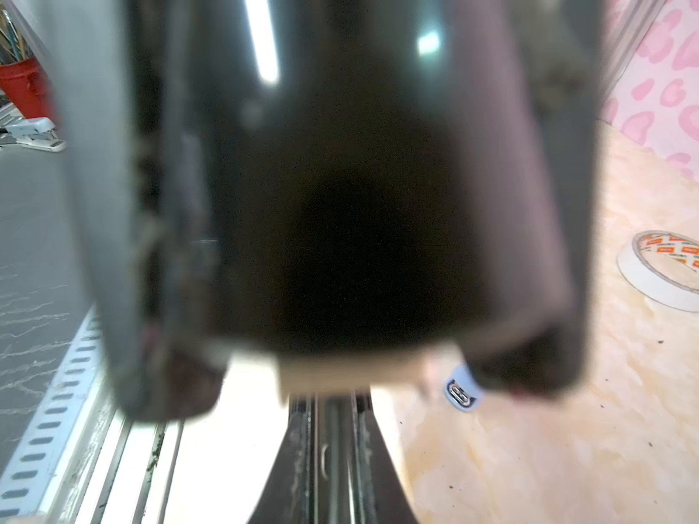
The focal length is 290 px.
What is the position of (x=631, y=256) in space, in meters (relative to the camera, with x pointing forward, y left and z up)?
(0.349, -0.313, 0.006)

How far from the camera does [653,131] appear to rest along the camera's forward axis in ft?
1.845

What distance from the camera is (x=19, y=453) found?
0.714 feet

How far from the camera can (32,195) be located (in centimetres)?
42.9

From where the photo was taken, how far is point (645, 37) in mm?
567

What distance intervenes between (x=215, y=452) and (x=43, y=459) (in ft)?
0.452

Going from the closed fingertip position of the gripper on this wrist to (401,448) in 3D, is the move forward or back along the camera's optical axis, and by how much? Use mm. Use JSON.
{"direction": "forward", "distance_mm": 140}

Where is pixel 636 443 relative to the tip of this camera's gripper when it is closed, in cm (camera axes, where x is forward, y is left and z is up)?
(15.0, -23.1, -8.3)

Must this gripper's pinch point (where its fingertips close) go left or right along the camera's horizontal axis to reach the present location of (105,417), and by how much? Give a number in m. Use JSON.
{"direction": "left", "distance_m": 0.202}

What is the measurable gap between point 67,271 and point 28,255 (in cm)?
7.4

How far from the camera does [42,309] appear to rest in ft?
0.986

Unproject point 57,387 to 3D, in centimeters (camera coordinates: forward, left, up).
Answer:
(25.1, 26.8, -10.7)

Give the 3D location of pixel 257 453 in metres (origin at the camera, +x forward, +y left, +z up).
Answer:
(0.227, 0.074, -0.142)

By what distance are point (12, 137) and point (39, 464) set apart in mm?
677

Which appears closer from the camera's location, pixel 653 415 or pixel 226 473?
pixel 226 473

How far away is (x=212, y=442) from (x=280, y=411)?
5.7 cm

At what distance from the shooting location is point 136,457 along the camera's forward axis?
22.2 centimetres

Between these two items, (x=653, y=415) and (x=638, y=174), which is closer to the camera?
(x=653, y=415)

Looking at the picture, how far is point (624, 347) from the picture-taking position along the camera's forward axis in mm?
298

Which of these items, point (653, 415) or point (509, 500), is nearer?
point (509, 500)

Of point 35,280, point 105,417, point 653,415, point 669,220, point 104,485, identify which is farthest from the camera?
point 669,220

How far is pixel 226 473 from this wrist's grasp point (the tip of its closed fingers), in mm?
182

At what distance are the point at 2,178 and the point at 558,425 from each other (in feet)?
2.718

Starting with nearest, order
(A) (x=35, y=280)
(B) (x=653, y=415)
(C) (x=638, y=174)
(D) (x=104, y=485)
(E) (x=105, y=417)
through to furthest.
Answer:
(D) (x=104, y=485), (E) (x=105, y=417), (B) (x=653, y=415), (A) (x=35, y=280), (C) (x=638, y=174)

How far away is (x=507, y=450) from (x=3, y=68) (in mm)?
933

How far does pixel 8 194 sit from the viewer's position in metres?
0.430

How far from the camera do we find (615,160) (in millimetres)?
516
